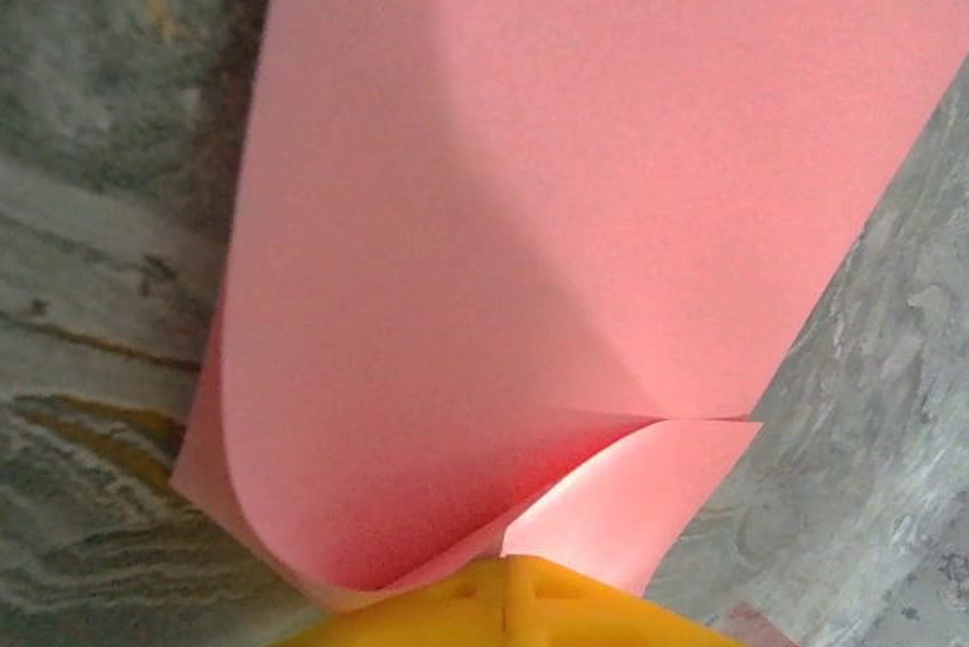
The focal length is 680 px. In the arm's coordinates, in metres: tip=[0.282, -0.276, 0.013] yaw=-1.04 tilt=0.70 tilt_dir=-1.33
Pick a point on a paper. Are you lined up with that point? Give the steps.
Paper: pixel (566, 172)
Spot straight below the gripper: (491, 586)
Error right in the picture ~ 0.008 m
Error up in the picture ~ 0.058 m
Picture right, in the arm's axes = (cos(yaw), sin(yaw)) = (cos(-1.04), sin(-1.04)) = (0.506, -0.862)
Picture up, in the arm's axes = (-sin(yaw), cos(yaw)) = (0.862, 0.506)
Move = error right * picture right + error up * picture up = 0.008 * (0.506, -0.862) + 0.058 * (0.862, 0.506) = (0.054, 0.022) m
Goal = tip + move = (0.282, -0.276) + (0.054, 0.022) = (0.336, -0.254) m
Distance to move = sqrt(0.054**2 + 0.022**2) = 0.058 m
Lined up (within 0.02 m)? 0.058 >= 0.02, so no
